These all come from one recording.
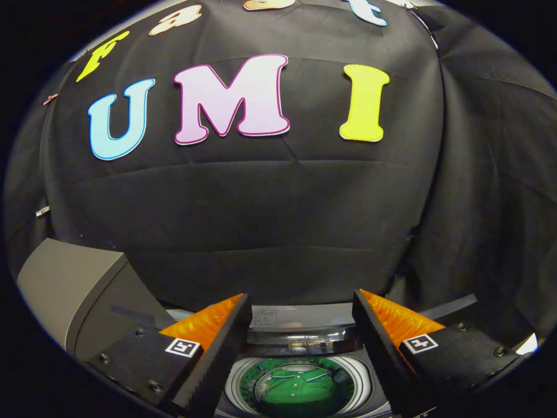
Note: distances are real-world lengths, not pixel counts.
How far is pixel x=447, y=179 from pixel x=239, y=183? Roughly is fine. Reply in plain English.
The distance of pixel x=447, y=179 from pixel x=239, y=183 is about 72cm.

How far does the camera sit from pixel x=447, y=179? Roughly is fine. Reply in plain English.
The camera sees pixel x=447, y=179 at a depth of 55cm.

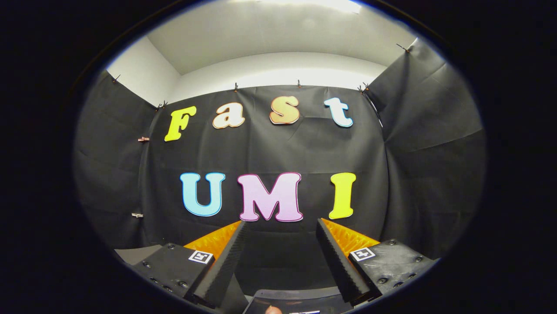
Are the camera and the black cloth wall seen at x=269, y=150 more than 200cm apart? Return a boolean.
False

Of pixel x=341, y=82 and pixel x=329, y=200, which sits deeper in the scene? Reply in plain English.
Between pixel x=329, y=200 and pixel x=341, y=82, the one that lies farther from the camera is pixel x=341, y=82.

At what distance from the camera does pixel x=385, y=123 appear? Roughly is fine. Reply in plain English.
The camera sees pixel x=385, y=123 at a depth of 77cm.

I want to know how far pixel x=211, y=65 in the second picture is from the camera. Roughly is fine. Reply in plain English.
In camera coordinates, pixel x=211, y=65 in the second picture has a depth of 115cm.

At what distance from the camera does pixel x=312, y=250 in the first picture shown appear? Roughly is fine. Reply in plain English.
The distance between the camera and pixel x=312, y=250 in the first picture shown comes out to 71cm.

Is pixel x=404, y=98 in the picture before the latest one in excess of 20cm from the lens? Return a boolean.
True

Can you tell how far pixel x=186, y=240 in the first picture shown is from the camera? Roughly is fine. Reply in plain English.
The camera depth at pixel x=186, y=240 in the first picture shown is 68cm.

